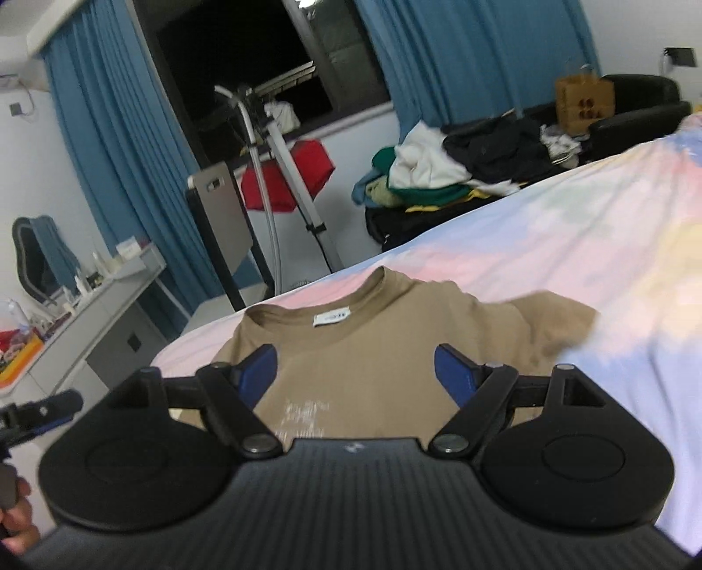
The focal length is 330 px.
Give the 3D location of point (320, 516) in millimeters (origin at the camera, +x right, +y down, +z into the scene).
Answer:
(-6, 38, 41)

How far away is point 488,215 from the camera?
53.8cm

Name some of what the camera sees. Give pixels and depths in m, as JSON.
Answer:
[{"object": "pastel bedspread", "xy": [592, 244], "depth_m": 0.385}, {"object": "tan T-shirt", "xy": [387, 350], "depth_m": 0.372}]

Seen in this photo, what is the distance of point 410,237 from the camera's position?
1.140 m

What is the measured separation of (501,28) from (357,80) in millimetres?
854

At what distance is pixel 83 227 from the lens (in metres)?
1.501

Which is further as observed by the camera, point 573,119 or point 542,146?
point 573,119

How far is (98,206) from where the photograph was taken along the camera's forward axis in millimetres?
1582

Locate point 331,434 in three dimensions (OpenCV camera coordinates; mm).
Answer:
(-26, 163, 307)

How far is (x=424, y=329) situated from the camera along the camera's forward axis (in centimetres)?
37.0

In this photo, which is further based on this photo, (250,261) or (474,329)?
(250,261)

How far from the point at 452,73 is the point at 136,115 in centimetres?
172.7

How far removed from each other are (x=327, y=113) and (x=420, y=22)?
0.710m

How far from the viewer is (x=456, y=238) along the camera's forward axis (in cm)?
51.9

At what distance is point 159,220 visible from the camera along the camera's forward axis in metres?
1.636

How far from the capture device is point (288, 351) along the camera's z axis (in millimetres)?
455

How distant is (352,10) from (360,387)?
1855mm

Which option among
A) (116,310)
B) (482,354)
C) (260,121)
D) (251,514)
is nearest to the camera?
(251,514)
